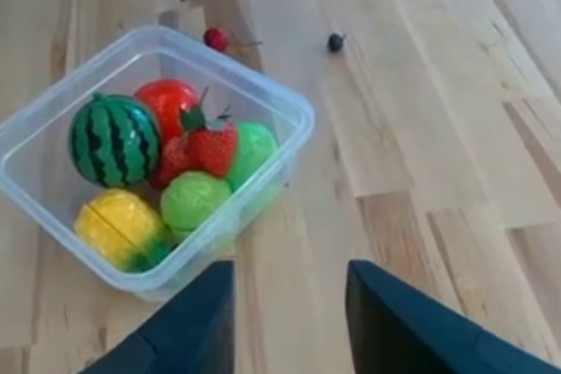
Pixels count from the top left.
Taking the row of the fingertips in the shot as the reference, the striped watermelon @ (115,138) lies above it.
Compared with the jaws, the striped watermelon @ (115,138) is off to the left.
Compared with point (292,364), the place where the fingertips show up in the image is higher.
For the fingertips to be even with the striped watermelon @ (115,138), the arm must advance 0.261 meters.
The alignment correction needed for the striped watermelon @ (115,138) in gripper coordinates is 0.097 meters to the left and 0.044 meters down.
